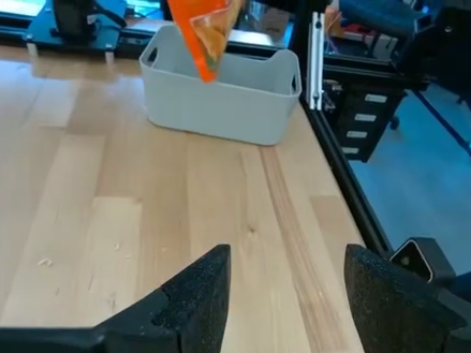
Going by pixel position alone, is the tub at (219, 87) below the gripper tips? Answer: no
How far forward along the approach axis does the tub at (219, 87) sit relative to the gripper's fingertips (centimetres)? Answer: 32.3
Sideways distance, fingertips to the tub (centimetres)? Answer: left by 5.2
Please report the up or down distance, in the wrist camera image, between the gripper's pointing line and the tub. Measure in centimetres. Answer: up by 3.7
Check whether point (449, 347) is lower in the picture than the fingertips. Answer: yes
